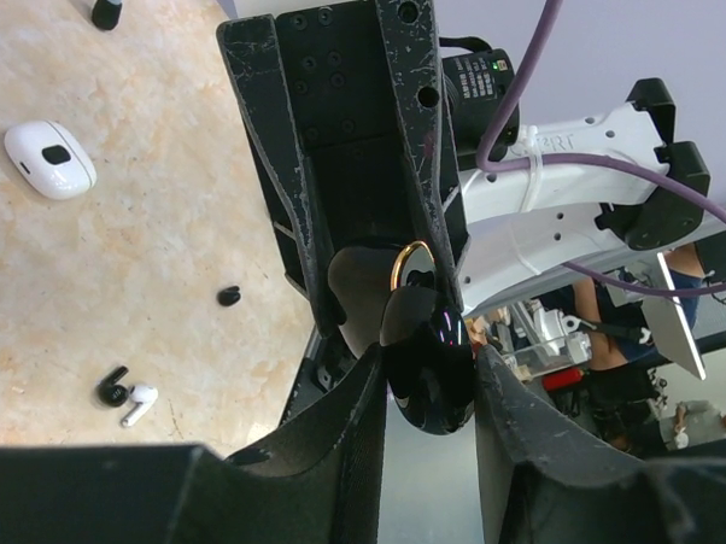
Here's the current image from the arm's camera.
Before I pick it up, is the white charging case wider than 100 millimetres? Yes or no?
No
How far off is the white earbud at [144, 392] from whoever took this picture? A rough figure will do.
About 364 millimetres
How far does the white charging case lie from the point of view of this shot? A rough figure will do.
About 344 millimetres
